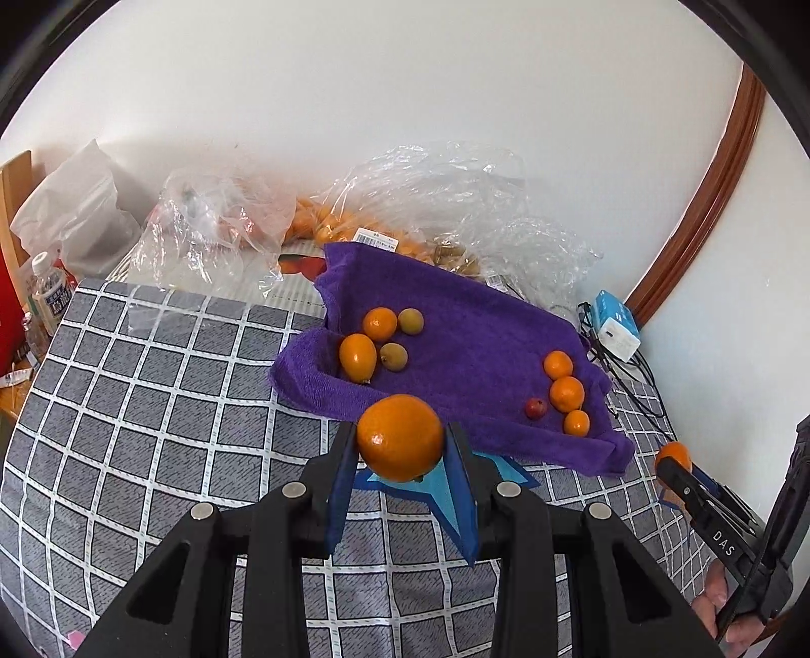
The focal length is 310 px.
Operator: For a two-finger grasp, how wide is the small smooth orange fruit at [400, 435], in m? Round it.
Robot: It's about 0.03 metres across.
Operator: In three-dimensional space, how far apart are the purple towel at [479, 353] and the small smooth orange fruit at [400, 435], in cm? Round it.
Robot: About 25 centimetres, straight-line.
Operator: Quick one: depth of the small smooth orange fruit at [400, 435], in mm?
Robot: Close to 103 millimetres.
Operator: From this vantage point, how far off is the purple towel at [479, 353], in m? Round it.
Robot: Somewhere near 0.34 metres.
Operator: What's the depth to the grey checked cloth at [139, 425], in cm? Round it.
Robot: I'd estimate 17 centimetres.
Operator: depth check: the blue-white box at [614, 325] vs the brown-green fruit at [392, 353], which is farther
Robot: The blue-white box, it's more distant.
